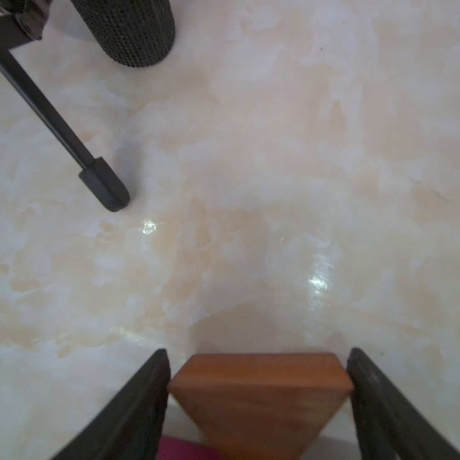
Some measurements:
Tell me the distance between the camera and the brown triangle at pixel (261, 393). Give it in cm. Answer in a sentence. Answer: In camera coordinates, the brown triangle at pixel (261, 393) has a depth of 8.1 cm.
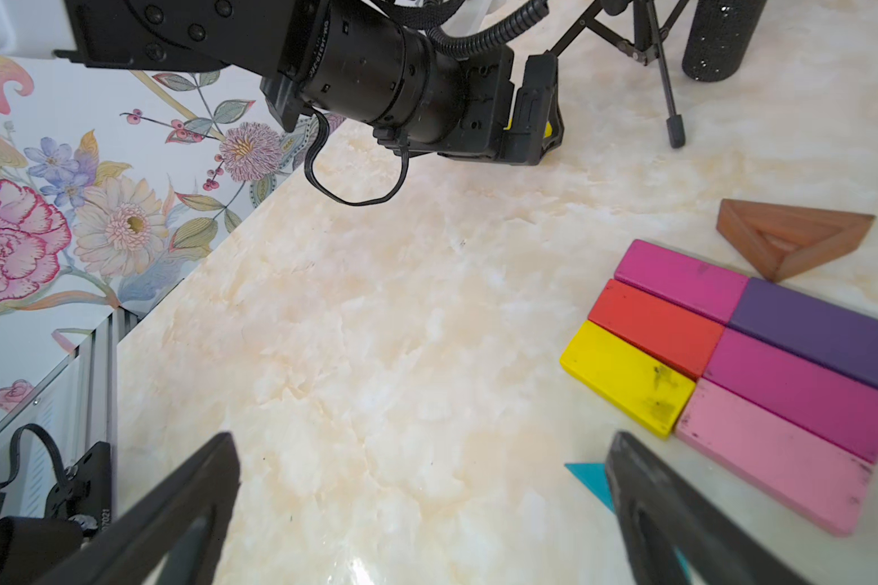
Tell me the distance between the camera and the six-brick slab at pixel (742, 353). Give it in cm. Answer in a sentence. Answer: In camera coordinates, the six-brick slab has a depth of 18.8 cm.
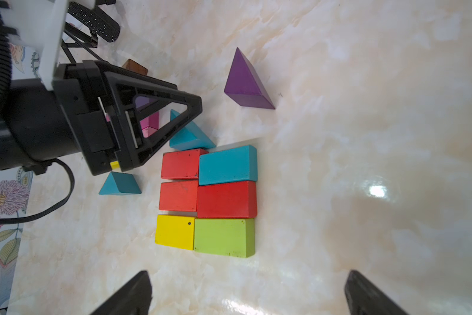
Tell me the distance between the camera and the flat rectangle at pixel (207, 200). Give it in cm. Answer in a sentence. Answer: In camera coordinates, the flat rectangle at pixel (207, 200) has a depth of 19.6 cm.
